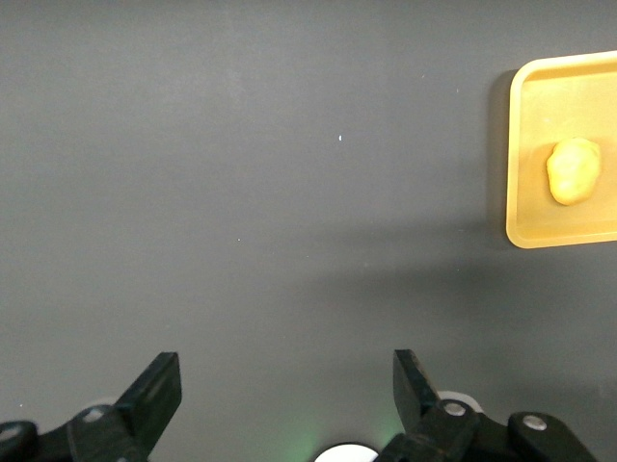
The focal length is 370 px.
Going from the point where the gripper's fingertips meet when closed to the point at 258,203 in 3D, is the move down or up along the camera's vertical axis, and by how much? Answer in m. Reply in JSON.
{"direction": "up", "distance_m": 0.111}

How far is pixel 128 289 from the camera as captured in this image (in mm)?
615

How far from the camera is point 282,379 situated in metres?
0.66

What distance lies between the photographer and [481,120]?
1.772 ft

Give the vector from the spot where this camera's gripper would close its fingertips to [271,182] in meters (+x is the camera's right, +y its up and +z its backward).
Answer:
(-0.050, 0.142, -0.402)

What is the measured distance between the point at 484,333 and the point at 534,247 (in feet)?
0.54

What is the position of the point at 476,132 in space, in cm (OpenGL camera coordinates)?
(24.2, 15.1, -54.4)

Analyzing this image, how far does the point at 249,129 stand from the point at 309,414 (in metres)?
0.51

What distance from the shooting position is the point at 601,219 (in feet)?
1.89

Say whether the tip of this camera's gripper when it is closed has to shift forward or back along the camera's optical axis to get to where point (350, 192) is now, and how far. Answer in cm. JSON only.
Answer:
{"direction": "forward", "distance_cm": 40.6}

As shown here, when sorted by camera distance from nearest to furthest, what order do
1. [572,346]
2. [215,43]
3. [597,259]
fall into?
[215,43], [597,259], [572,346]

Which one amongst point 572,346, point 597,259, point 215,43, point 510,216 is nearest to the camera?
point 215,43

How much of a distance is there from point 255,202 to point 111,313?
31.6 cm

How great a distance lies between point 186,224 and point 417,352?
0.44 m

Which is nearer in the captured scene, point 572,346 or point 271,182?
point 271,182

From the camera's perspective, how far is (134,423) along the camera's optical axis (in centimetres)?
11.5

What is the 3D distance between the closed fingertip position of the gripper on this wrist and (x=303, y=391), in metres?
0.55

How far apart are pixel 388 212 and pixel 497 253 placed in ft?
0.63

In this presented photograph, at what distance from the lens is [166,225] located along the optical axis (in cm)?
58.6

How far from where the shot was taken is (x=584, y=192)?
1.693 feet

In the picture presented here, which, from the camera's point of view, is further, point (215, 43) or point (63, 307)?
point (63, 307)

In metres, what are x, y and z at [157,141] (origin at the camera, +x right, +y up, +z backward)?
(-0.228, 0.138, -0.552)

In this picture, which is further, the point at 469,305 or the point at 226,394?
the point at 226,394

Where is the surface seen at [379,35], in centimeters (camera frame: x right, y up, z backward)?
(9.3, 27.6, -51.1)

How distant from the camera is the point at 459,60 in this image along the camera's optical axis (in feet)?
1.70

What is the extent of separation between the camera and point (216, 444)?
0.70 m

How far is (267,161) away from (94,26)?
29.7 cm
